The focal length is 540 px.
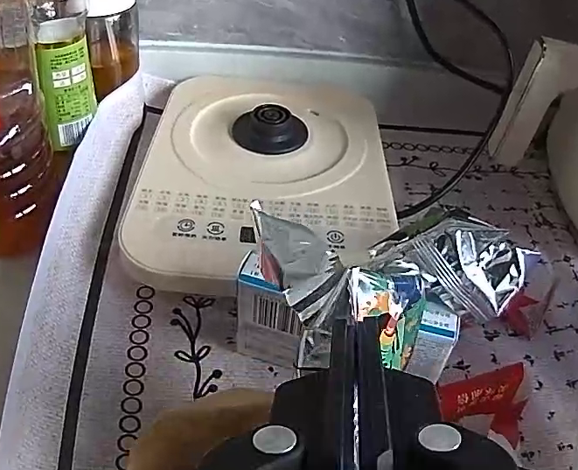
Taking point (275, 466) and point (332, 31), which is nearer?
point (275, 466)

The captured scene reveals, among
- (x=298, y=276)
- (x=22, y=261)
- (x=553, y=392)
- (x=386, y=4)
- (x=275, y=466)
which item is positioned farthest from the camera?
(x=386, y=4)

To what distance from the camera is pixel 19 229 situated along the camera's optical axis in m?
0.312

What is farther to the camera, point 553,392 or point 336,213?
point 336,213

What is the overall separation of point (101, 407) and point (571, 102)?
40.3cm

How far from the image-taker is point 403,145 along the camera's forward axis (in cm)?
45.4

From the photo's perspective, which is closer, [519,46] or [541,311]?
[541,311]

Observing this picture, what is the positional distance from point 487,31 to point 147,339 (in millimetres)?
385

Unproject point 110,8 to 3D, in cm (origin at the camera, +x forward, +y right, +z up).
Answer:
(34.9, -13.2, 16.0)

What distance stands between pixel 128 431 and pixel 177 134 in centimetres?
21.9

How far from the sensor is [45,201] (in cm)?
32.2

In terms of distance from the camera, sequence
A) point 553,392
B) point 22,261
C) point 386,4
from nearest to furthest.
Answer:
point 553,392
point 22,261
point 386,4

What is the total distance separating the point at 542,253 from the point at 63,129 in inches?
14.03

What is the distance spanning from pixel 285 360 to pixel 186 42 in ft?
0.984

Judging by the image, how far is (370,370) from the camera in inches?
4.05

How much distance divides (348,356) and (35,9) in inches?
11.92

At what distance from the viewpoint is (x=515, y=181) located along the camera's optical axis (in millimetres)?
430

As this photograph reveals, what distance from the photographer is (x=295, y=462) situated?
0.261ft

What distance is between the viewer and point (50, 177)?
0.323 m

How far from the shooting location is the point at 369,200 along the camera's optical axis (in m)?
0.351

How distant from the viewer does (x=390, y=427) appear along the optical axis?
88 mm

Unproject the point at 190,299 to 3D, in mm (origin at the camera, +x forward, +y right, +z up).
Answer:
(315, -59, -39)

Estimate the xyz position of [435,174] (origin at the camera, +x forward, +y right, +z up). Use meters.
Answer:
(0.427, 0.119, 0.049)
